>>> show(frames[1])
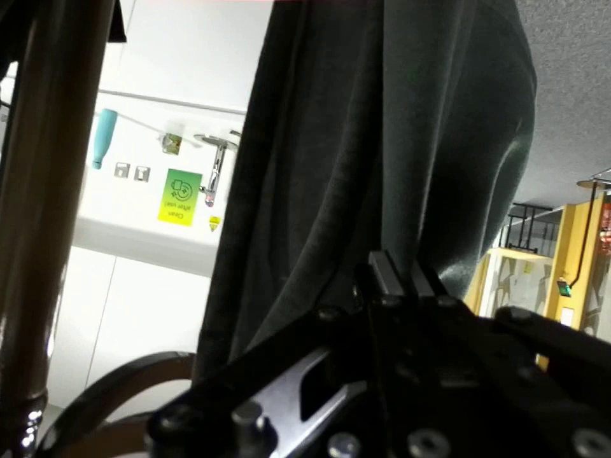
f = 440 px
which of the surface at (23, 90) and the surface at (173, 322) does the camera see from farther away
The surface at (173, 322).
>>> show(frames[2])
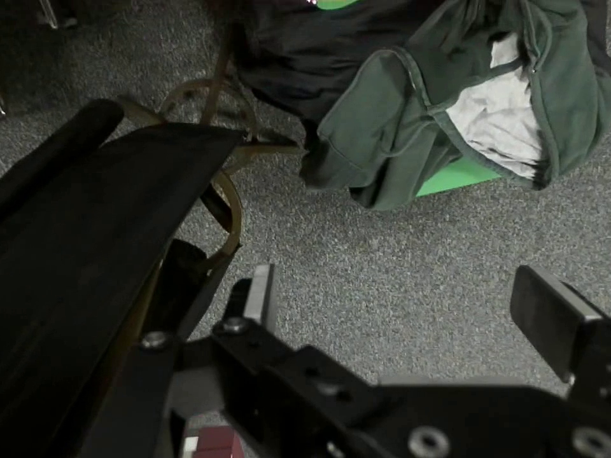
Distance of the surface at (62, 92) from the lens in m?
I'd estimate 1.23 meters.
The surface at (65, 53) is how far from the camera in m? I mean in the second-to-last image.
Looks like 0.23 meters.
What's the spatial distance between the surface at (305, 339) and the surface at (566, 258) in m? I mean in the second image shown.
Roughly 1.03 meters in a straight line.
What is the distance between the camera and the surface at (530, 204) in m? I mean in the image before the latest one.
6.09 meters or so.
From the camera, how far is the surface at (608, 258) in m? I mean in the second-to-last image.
Looks like 4.41 meters.
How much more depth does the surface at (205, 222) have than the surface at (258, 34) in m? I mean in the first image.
0.52 meters behind.
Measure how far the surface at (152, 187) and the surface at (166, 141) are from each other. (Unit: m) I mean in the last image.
Around 0.13 meters, point to point.
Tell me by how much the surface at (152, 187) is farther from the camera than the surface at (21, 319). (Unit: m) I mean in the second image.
Looks like 0.16 meters.
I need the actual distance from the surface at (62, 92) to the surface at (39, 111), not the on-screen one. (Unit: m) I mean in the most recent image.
About 0.10 meters.
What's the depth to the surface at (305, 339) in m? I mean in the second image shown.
I'd estimate 1.75 meters.
